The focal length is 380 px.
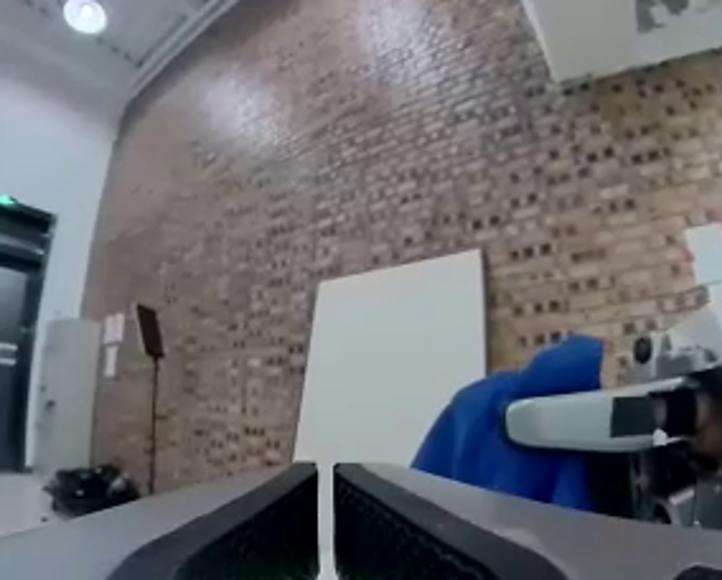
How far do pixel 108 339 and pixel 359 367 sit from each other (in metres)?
3.21

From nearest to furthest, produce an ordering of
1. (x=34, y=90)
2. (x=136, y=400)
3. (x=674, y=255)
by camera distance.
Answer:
(x=674, y=255) < (x=136, y=400) < (x=34, y=90)

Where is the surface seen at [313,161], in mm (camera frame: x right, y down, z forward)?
(-302, -847, 2440)

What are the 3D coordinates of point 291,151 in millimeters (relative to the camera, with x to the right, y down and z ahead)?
(-483, -978, 2580)

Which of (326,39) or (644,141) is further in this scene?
(326,39)

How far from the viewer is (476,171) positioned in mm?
1809

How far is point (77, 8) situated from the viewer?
3.15 m

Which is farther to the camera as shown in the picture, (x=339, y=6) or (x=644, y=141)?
(x=339, y=6)

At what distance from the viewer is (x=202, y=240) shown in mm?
2949

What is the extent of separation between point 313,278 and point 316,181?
644 millimetres

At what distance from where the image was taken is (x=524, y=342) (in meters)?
1.55

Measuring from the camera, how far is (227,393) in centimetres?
242.8

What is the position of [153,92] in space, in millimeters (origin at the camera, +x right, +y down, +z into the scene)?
(-2773, -2681, 4419)

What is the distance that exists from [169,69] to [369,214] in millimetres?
4229

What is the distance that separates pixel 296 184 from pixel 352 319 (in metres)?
1.08

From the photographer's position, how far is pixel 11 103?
3543 millimetres

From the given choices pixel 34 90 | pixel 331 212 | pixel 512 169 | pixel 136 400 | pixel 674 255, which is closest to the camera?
pixel 674 255

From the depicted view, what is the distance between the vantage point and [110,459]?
123.52 inches

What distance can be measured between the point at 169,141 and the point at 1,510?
3982 millimetres

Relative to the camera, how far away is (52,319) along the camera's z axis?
3935 millimetres

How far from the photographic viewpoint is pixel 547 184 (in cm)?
161.1

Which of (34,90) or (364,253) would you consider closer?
(364,253)

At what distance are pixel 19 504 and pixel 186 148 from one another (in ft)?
12.32
